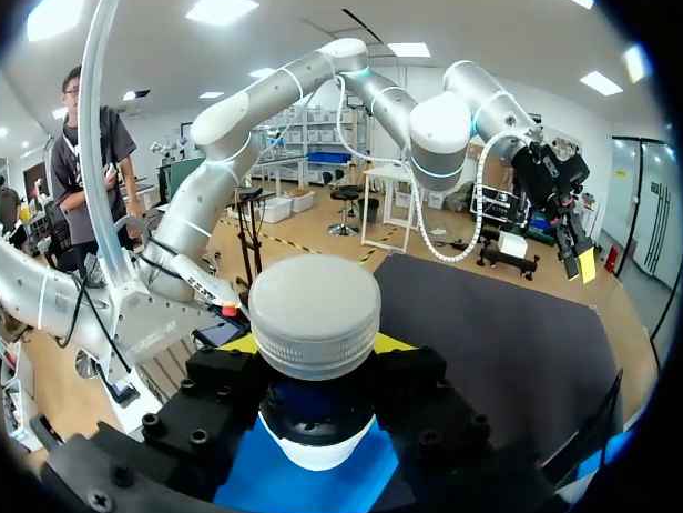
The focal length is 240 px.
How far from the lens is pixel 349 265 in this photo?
88mm

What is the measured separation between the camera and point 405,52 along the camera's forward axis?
2482 millimetres

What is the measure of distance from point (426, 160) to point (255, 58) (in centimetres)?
436.8

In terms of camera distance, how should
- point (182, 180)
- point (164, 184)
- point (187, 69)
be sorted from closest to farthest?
point (182, 180) → point (164, 184) → point (187, 69)

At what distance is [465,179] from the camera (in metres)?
3.574

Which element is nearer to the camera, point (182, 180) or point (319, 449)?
point (319, 449)

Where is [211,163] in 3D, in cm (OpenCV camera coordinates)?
(-28.3, -20.2, 42.8)

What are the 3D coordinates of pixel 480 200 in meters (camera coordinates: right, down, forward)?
(0.209, -0.081, 0.299)

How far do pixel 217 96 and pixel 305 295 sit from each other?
6.698 m

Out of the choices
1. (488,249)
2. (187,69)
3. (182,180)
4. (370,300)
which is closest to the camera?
(370,300)

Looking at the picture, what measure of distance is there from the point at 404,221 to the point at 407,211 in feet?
1.641

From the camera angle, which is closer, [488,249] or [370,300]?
[370,300]

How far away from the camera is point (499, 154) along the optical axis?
0.843 feet

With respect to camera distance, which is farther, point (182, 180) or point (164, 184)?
point (164, 184)

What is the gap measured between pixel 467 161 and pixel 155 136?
6892 millimetres

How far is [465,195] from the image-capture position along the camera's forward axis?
11.601 feet

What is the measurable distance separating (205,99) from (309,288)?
686.7 cm

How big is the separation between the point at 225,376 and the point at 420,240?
8.778ft

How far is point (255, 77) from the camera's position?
3.668m

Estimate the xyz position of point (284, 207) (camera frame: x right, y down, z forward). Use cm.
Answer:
(-72.4, -62.8, 288.4)

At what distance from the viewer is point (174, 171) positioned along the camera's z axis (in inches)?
29.14

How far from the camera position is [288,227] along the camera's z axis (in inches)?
106.37

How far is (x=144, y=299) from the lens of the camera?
11.28 inches
